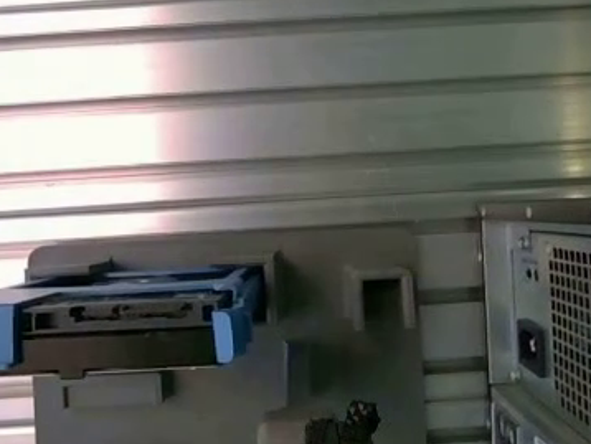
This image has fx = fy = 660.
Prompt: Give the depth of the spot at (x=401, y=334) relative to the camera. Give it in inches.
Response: 14.5 in

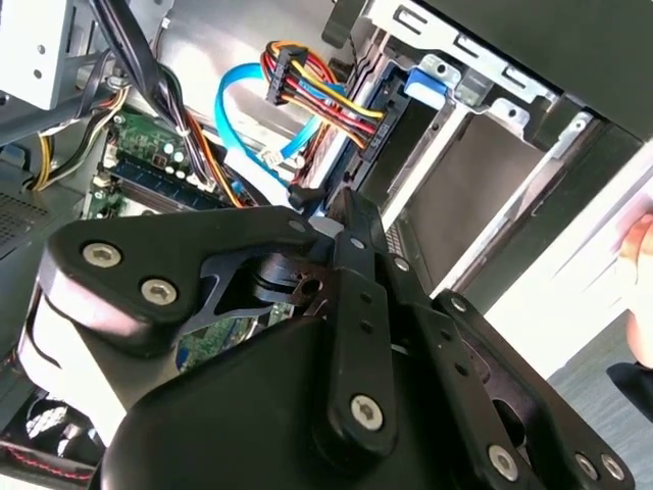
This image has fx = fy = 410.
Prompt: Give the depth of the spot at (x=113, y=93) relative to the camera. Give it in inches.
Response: 11.1 in

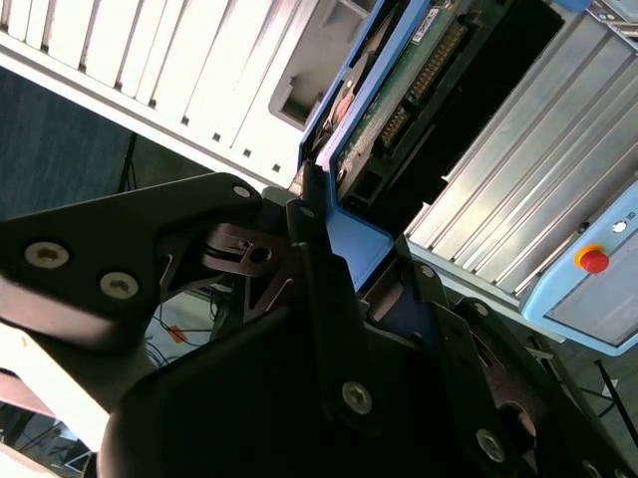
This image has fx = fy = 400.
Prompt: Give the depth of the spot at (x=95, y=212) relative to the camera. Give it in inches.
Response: 3.1 in

